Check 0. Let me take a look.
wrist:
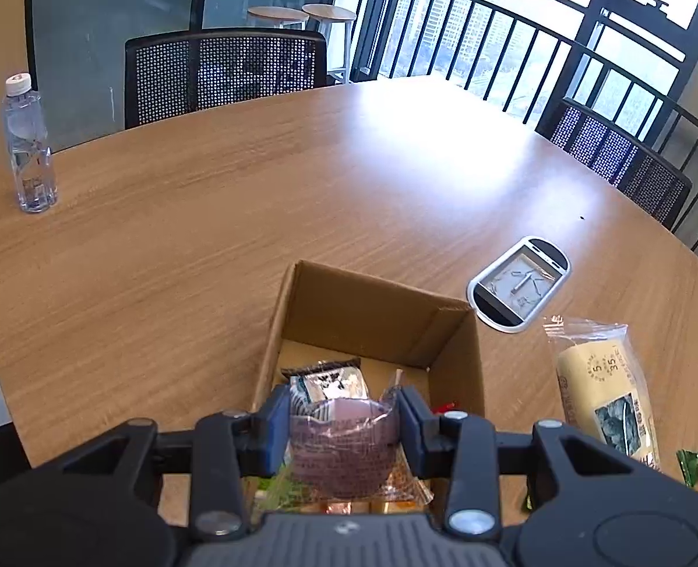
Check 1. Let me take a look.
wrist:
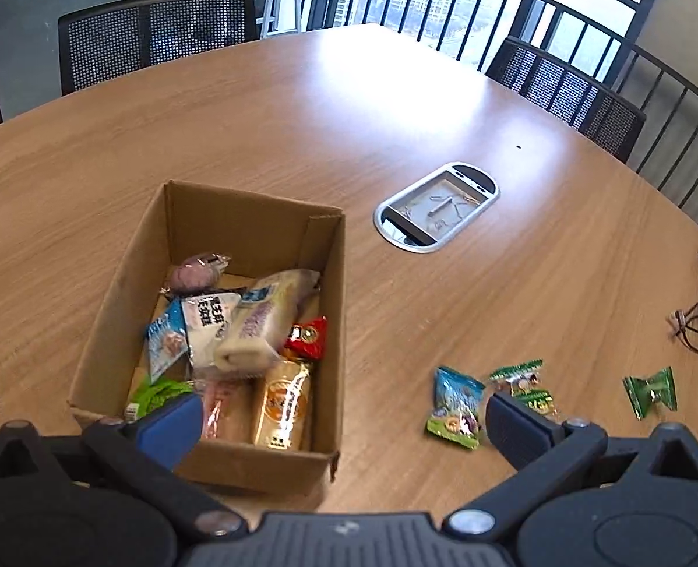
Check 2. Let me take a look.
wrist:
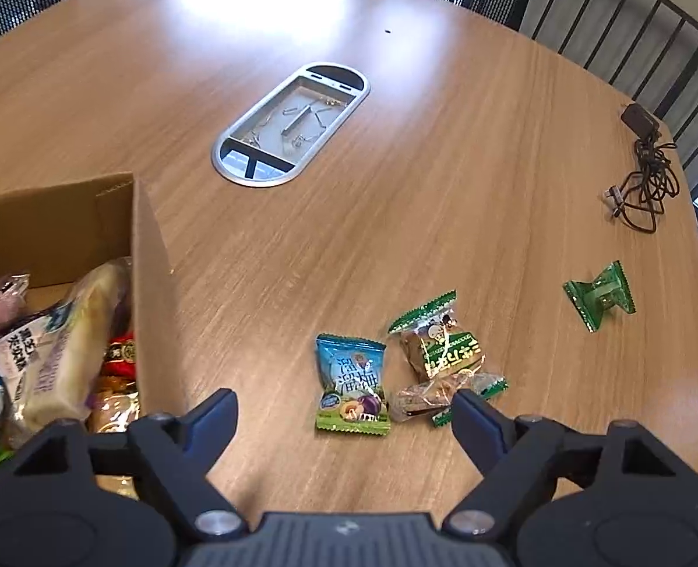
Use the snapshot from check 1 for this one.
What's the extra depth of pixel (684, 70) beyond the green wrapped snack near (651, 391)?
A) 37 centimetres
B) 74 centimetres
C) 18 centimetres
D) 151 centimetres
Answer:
B
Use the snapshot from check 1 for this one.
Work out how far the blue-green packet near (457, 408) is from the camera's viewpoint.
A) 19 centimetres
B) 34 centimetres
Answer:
B
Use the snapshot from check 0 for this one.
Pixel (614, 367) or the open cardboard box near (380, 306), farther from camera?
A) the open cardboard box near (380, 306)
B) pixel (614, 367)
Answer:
A
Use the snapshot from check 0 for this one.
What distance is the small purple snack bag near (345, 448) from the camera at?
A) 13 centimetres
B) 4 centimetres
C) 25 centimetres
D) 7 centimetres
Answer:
A
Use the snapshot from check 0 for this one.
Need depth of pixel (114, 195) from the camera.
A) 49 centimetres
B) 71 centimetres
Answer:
A
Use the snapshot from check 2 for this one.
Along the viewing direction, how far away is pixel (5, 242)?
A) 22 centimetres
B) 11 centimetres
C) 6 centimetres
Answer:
A
